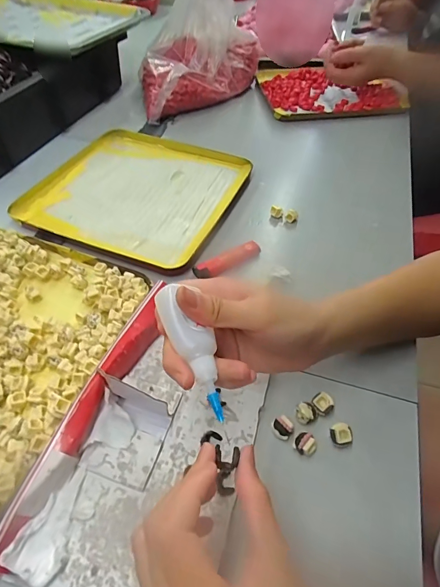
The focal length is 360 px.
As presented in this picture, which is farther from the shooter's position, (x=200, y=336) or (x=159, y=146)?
(x=159, y=146)

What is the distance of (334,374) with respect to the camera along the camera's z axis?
0.317 meters

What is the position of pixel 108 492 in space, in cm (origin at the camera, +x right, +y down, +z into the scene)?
(-7.8, 13.9, 25.4)

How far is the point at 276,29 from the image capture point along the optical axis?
841 millimetres

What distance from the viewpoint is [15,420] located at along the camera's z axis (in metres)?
0.273

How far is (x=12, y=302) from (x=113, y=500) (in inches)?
8.25

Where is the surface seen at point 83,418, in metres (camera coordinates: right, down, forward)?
(-0.099, 0.091, 0.264)

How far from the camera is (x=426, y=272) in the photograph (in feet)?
1.035

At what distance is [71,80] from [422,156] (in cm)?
69.4

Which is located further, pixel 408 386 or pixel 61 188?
pixel 61 188

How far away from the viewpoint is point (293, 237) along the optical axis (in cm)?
45.2

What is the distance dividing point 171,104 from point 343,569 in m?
0.641

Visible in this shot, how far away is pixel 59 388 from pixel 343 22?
4.012ft

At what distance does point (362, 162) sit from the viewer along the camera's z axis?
76.0cm

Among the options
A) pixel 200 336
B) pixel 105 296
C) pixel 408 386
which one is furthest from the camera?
pixel 105 296

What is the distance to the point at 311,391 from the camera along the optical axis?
30.4cm

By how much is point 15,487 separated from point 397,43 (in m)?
1.241

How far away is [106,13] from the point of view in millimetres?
687

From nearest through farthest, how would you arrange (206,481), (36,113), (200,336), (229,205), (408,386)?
(206,481) → (200,336) → (408,386) → (229,205) → (36,113)

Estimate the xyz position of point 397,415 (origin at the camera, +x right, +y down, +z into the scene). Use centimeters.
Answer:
(14.4, 9.9, 29.4)

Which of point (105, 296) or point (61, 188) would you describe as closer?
point (105, 296)

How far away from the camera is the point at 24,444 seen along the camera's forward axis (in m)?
0.265

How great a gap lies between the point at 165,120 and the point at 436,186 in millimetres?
650
